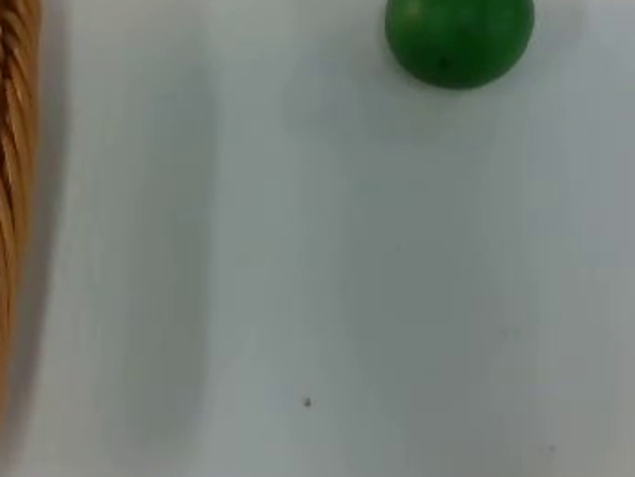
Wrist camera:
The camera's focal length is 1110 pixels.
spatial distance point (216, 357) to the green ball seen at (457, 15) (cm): 12.6
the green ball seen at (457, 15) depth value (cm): 33.7
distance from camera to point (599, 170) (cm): 36.1
